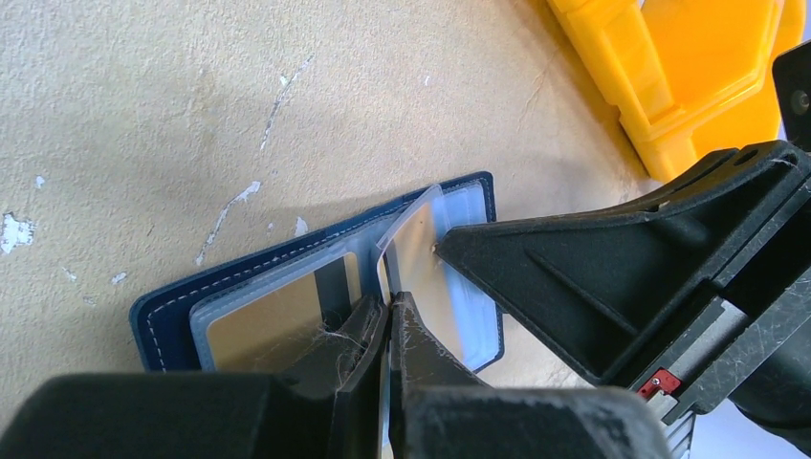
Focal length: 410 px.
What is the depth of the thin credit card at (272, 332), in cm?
13.5
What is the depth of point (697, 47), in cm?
25.1
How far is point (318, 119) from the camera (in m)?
0.139
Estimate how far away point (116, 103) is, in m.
0.101
